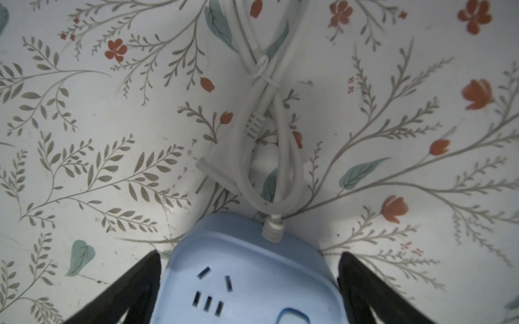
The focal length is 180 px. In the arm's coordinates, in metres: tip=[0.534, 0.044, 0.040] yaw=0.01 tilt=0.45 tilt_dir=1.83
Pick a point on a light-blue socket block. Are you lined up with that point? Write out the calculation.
Light-blue socket block: pixel (253, 266)
Going straight down, the gripper lands at: (247, 261)
Gap right in the picture ≈ 0.003 m
Gap up in the picture ≈ 0.001 m
Picture right, in the arm's axes = (cos(yaw), sin(yaw)) = (cos(0.01), sin(0.01)) = (1.000, 0.010)
Picture up, in the arm's axes = (-sin(yaw), cos(yaw)) = (-0.010, 1.000)
Move = gap right × picture right + gap up × picture up = 0.003 × (1.000, 0.010) + 0.001 × (-0.010, 1.000) = (0.003, 0.001) m
New position = tip + move = (0.534, 0.044) + (0.003, 0.001) = (0.537, 0.045) m
Distance to move = √(0.003² + 0.001²) = 0.003 m
Lined up (within 0.02 m)? 0.003 < 0.02, so yes
